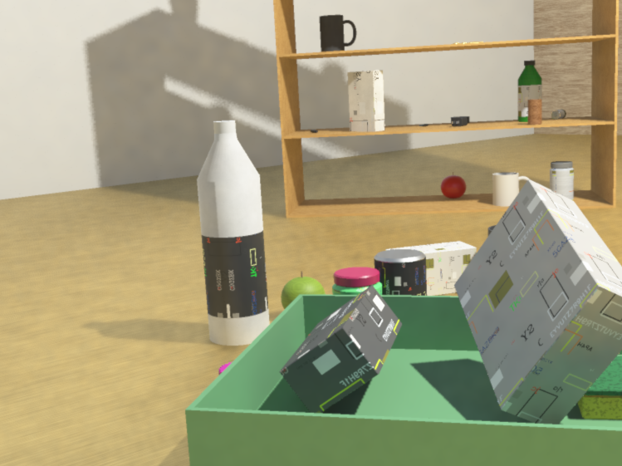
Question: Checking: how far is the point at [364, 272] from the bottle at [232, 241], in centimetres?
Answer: 18.6 cm

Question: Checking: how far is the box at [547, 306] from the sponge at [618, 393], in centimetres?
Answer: 12.5 cm

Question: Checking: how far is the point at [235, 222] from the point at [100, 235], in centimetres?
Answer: 109.3 cm

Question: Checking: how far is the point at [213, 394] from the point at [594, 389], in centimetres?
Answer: 38.4 cm

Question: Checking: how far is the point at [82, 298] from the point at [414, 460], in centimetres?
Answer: 92.6 cm

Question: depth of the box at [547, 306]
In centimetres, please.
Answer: 78.9 cm

